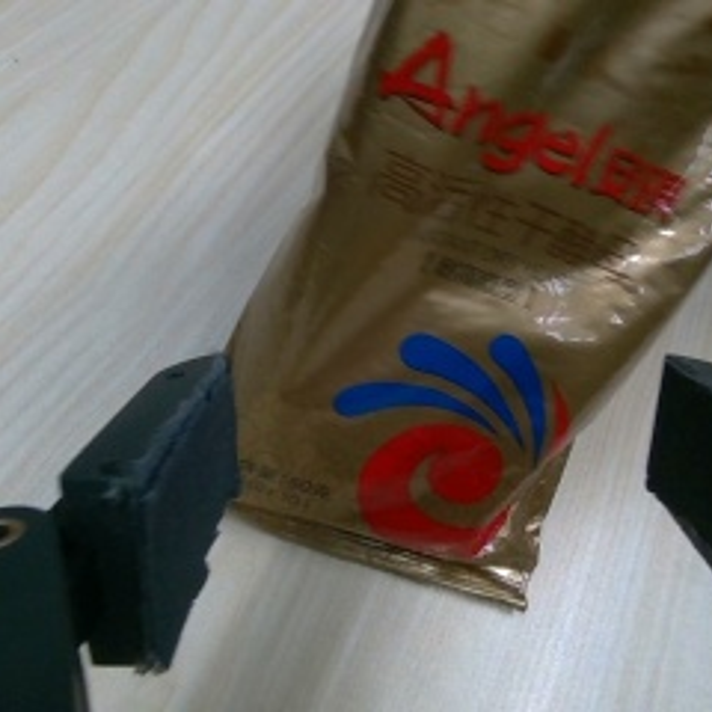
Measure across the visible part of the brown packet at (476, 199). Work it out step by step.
Physical size: about 7.4 cm
Edges: (344, 116), (663, 316)
Size in the image = sqrt((663 - 344)^2 + (316 - 116)^2) = 377 px
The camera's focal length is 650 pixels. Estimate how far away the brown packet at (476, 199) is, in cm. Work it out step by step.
Distance from the camera = focal length * physical size / size in the image = 650 * 7.4 / 377 = 12.8 cm
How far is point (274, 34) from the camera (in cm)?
26.0
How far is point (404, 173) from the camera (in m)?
0.12
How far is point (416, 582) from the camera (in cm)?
16.3
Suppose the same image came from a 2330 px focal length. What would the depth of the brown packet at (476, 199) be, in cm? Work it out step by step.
Distance from the camera = focal length * physical size / size in the image = 2330 * 7.4 / 377 = 45.7 cm
